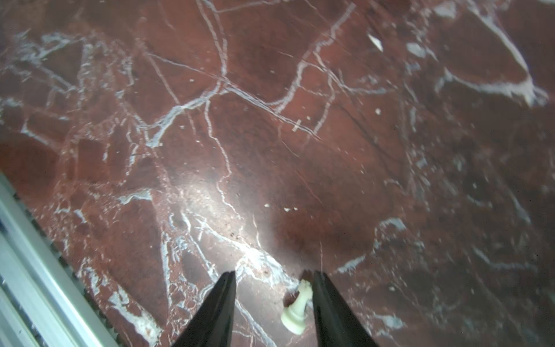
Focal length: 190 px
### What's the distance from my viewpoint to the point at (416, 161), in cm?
about 13.7 centimetres

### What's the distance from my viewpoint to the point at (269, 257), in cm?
about 14.8 centimetres

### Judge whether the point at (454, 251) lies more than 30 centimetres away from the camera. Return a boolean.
false

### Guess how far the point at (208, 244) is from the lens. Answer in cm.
about 15.4 centimetres

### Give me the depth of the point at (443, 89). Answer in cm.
about 13.6 centimetres

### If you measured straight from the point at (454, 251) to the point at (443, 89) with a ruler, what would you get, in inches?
about 4.1 inches

